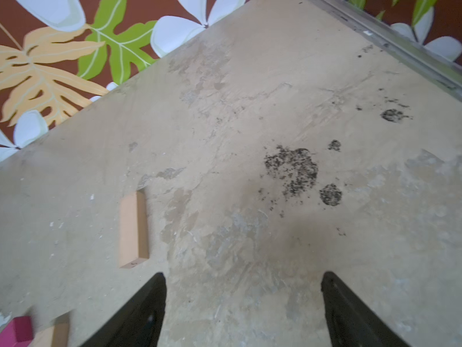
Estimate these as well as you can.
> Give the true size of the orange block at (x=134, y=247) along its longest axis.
7.7 centimeters.
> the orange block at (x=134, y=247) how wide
2.9 centimeters.
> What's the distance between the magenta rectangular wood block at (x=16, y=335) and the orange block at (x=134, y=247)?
15.2 centimeters.
